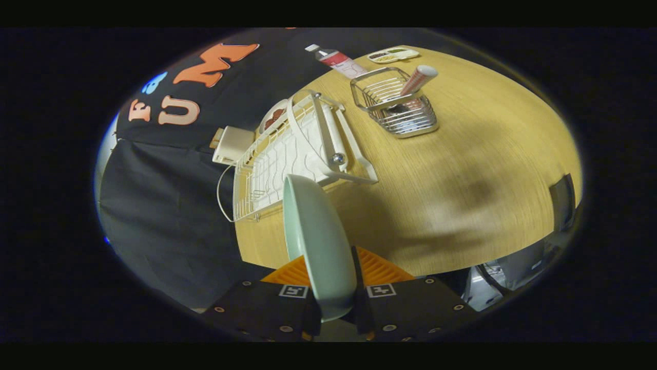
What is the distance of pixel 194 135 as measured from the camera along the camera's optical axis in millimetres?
658

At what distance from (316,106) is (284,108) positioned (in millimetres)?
348

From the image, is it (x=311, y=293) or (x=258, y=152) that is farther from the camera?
(x=258, y=152)

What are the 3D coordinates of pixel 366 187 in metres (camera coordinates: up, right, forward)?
(0.007, 0.051, 0.255)

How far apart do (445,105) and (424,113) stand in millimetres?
52

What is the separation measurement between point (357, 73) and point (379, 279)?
0.412 metres

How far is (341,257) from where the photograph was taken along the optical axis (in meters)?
0.089

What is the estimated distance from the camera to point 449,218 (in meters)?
0.170

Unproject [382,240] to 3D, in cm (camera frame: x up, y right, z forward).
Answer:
(-8.2, 7.3, 23.0)

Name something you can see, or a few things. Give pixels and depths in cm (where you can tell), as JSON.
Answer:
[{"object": "spoon", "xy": [418, 81]}, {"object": "small tray", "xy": [394, 54]}, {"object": "desk", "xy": [462, 169], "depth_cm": 16.4}, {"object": "plate", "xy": [315, 241], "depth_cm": 8.8}, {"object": "tube", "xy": [339, 60]}, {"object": "dish rack", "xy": [288, 154], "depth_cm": 40.3}]

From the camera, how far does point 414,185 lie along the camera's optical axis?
203mm

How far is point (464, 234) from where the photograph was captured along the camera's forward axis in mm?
153

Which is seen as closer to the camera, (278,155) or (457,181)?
(457,181)

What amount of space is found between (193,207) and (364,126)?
1.182m

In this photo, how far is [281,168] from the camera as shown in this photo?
415 mm

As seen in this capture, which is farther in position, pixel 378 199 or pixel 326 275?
pixel 378 199

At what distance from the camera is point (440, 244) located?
0.174 m

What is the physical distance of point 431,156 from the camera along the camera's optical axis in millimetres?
190
